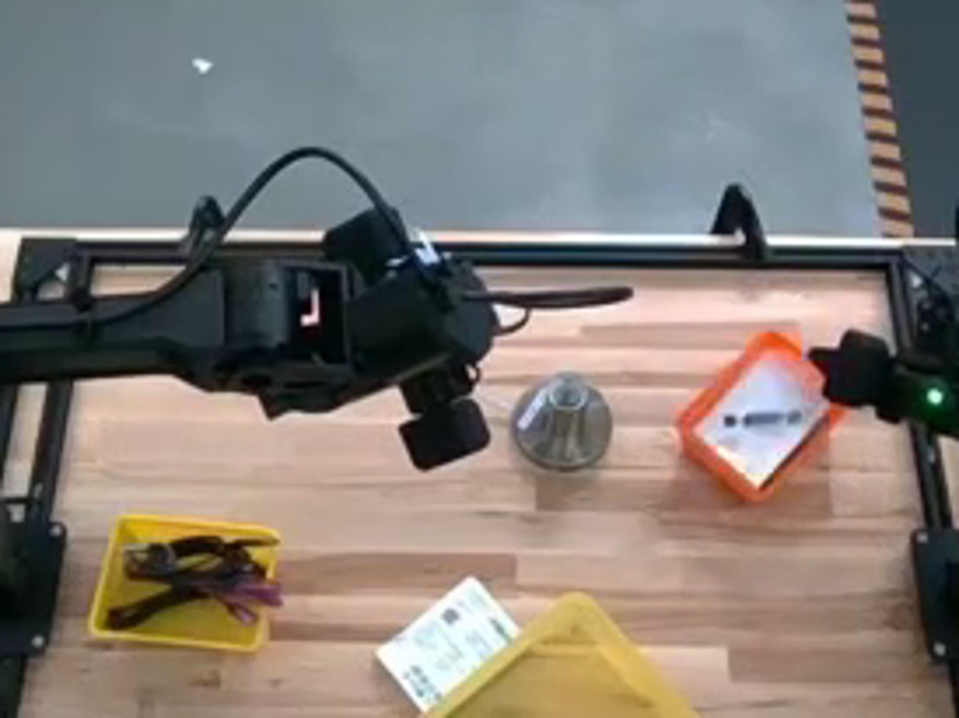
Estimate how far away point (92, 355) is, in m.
0.638
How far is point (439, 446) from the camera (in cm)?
79.8
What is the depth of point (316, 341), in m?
0.695
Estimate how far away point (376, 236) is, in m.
0.780
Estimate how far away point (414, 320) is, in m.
0.655
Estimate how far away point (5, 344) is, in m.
0.635
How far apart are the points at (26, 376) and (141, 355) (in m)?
0.071
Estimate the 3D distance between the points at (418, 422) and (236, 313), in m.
0.198
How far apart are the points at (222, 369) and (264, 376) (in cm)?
2.5
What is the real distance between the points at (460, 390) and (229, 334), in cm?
22.1
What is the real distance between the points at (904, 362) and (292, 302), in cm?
55.4
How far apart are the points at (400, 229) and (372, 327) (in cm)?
15.0
